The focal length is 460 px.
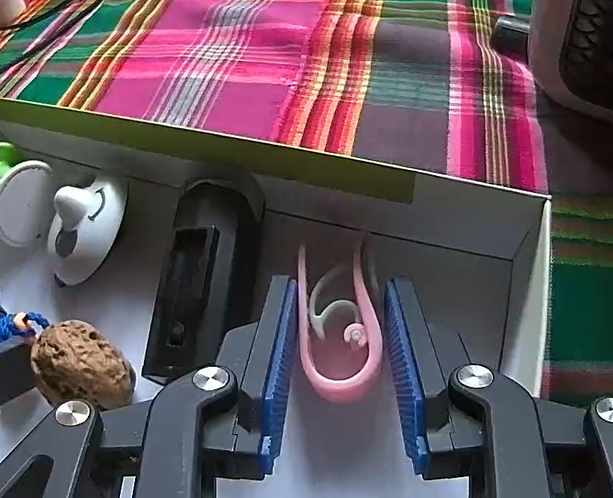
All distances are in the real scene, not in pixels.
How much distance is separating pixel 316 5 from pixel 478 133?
0.405ft

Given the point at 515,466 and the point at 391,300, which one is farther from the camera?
the point at 391,300

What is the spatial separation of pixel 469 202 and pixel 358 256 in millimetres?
38

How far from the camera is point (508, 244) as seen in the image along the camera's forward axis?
0.131m

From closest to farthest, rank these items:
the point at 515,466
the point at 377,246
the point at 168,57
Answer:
1. the point at 515,466
2. the point at 377,246
3. the point at 168,57

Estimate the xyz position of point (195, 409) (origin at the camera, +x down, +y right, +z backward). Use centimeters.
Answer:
(2.9, -2.0, -7.6)

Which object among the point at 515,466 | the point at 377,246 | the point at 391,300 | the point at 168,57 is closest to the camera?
the point at 515,466

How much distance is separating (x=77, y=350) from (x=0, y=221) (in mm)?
70

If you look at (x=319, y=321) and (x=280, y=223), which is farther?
(x=280, y=223)

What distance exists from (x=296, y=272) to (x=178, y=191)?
0.187ft

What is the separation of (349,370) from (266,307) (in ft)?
0.108

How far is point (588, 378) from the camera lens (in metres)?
0.117

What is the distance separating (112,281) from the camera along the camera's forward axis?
0.499ft

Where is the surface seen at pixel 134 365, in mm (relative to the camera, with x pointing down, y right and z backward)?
(38, -54, -136)

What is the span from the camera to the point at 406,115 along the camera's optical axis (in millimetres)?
178

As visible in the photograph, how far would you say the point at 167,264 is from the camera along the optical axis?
129 mm

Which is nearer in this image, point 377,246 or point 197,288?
point 197,288

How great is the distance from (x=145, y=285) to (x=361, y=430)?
84mm

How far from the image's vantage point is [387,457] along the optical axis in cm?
11.5

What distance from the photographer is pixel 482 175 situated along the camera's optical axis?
0.159 meters

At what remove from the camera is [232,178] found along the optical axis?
141mm

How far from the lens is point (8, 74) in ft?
0.775

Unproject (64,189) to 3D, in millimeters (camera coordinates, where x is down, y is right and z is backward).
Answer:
(-17, -81, -138)
